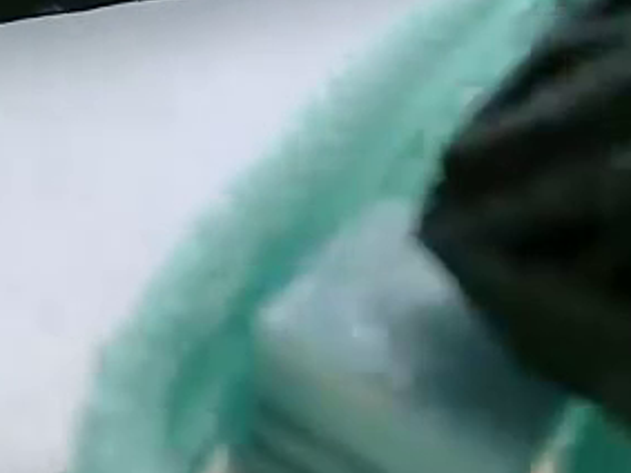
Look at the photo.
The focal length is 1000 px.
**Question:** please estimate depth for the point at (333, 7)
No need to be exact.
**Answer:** About 18 inches.

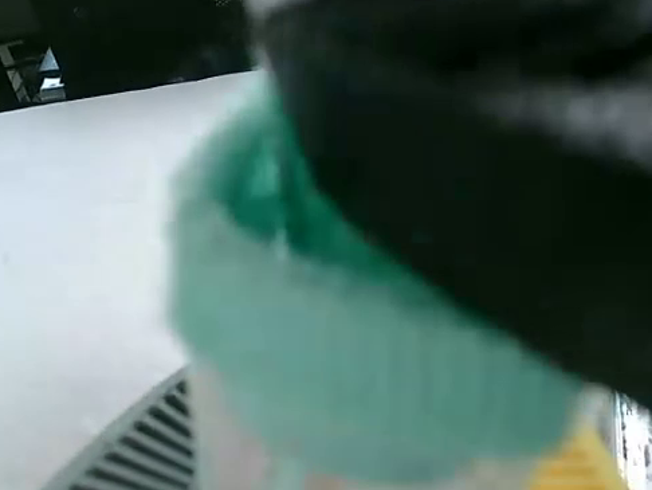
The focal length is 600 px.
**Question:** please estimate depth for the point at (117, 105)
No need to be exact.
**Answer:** About 18 inches.

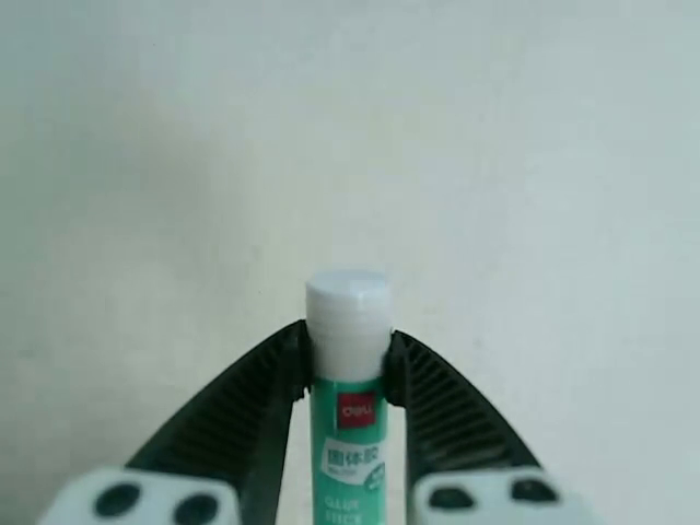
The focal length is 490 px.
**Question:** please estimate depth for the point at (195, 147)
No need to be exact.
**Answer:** About 10 inches.

